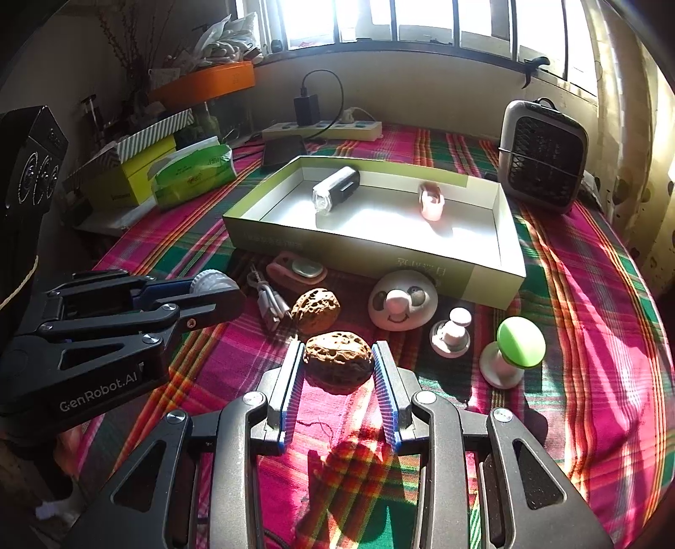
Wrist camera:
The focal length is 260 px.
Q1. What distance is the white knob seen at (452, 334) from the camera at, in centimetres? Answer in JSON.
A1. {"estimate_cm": 13}

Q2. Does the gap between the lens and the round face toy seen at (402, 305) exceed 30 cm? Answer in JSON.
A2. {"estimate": false}

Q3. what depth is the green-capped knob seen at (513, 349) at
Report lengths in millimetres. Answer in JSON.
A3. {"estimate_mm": 111}

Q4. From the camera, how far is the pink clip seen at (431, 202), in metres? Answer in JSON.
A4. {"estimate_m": 0.23}

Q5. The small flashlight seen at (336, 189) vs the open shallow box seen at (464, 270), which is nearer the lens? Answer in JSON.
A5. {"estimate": "open shallow box"}

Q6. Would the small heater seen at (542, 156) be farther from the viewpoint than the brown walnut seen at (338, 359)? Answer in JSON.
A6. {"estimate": true}

